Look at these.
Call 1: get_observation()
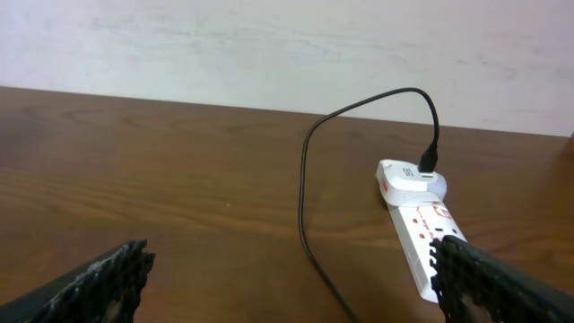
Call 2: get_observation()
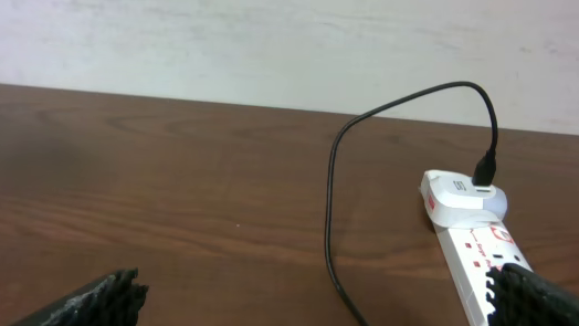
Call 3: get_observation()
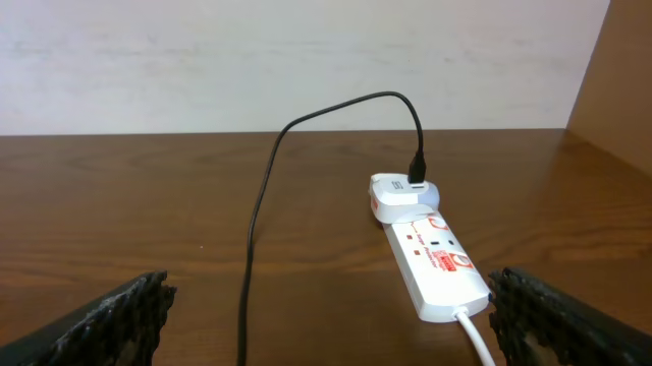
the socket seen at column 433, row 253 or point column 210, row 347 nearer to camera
point column 210, row 347

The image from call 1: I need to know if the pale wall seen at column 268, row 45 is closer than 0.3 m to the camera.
Nope

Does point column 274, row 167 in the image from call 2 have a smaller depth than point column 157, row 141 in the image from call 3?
Yep

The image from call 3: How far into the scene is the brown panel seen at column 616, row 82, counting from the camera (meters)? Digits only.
0.555

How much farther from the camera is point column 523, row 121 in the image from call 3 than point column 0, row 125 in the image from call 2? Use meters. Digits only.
0.122

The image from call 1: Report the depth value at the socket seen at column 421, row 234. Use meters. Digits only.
0.293

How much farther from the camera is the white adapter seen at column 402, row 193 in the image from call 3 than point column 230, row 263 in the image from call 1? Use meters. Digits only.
0.053

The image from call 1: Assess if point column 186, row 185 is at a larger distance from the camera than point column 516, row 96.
Nope

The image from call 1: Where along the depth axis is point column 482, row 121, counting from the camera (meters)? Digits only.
0.604

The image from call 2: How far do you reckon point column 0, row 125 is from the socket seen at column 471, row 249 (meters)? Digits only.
0.628

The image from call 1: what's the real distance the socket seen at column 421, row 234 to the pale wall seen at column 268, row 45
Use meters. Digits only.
0.426

